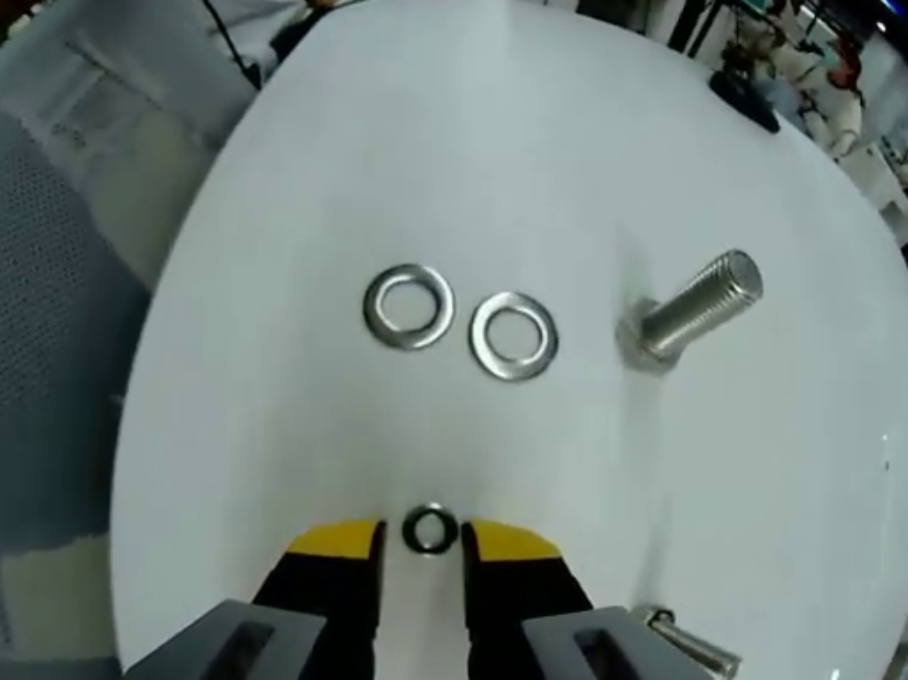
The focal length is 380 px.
Query: How wide does the small washer @ (x=410, y=272) measure? A rough figure will do. Use a full sentence.
Result: The small washer @ (x=410, y=272) is approximately 3 cm in width.
Query: Checking: how far is the small washer @ (x=410, y=272) from my camera right now? A rough figure will do. Use a full sentence.
Result: The camera is separated from the small washer @ (x=410, y=272) by 15 cm.
